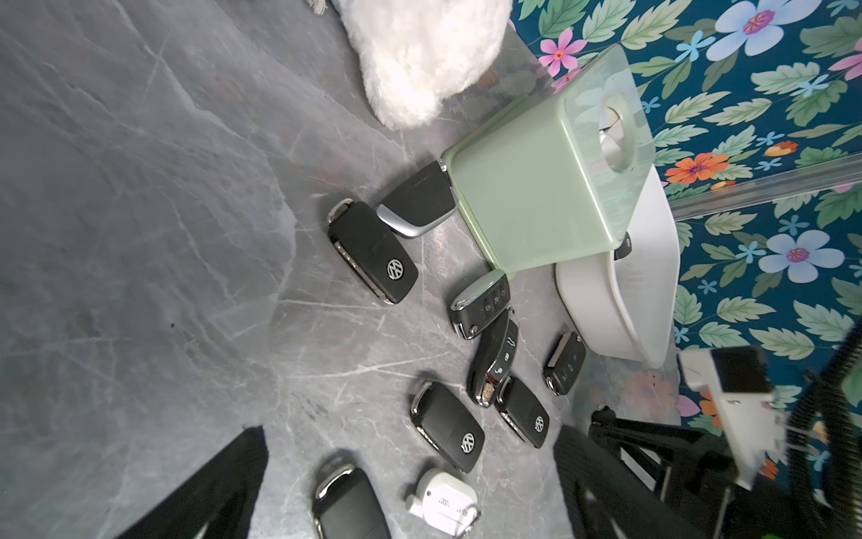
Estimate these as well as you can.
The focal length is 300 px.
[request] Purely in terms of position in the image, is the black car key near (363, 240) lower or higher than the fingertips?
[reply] Higher
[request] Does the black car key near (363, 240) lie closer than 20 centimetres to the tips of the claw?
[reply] Yep
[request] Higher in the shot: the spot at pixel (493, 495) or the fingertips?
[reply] The fingertips
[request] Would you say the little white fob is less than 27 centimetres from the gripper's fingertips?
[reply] Yep
